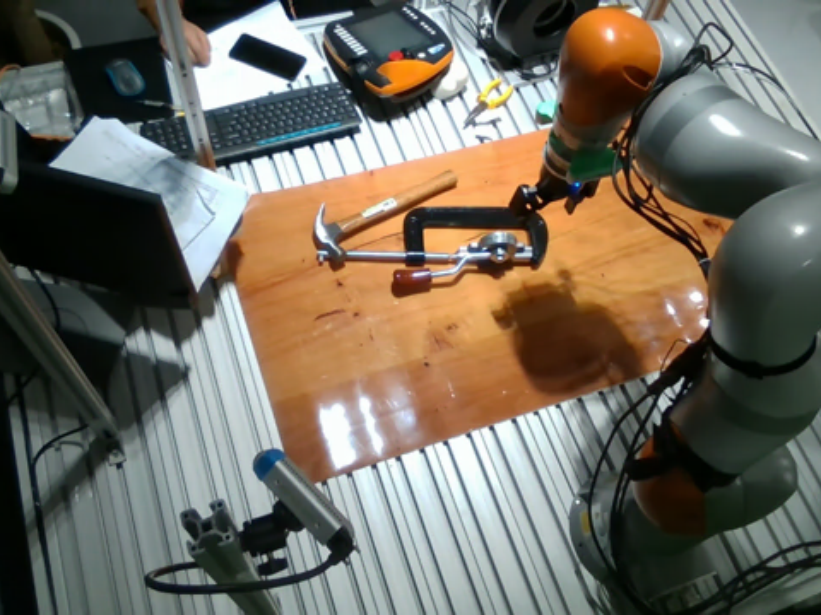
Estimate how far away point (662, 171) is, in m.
0.870
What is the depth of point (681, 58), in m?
0.997
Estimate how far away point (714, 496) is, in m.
0.924
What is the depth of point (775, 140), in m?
0.809
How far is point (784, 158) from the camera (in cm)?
80.2
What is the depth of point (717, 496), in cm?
92.4
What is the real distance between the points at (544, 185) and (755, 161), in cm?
44.7
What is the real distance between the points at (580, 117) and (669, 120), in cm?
20.0
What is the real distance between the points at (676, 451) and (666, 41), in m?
0.520
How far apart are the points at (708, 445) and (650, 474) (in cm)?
9.3
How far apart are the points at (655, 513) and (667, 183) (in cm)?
40.7
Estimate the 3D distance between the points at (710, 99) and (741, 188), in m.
0.104
